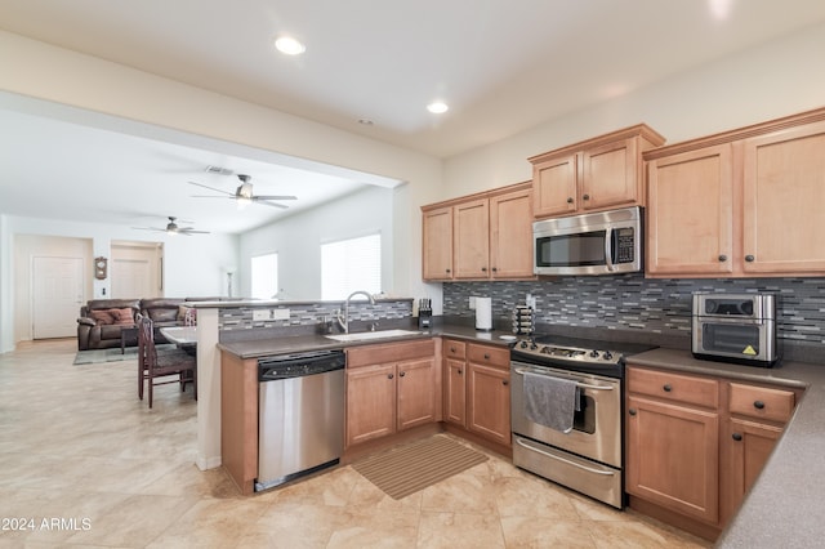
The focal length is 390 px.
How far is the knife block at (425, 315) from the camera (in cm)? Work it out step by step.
Opposite edges: (425, 298), (424, 328)
Real size ≈ 30.7 cm
Size in the image = sqrt((425 - 424)^2 + (328 - 298)^2) = 30 px
Depth = focal length * real size / size in the image = 390 * 30.7 / 30 = 399.1 cm
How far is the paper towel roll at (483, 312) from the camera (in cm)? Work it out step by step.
Opposite edges: (482, 296), (484, 331)
Real size ≈ 32.4 cm
Size in the image = sqrt((484 - 482)^2 + (331 - 296)^2) = 35 px
Depth = focal length * real size / size in the image = 390 * 32.4 / 35 = 361.0 cm
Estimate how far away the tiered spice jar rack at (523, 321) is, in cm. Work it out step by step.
Opposite edges: (524, 304), (524, 335)
Real size ≈ 26.4 cm
Size in the image = 335 - 304 = 31 px
Depth = focal length * real size / size in the image = 390 * 26.4 / 31 = 332.1 cm
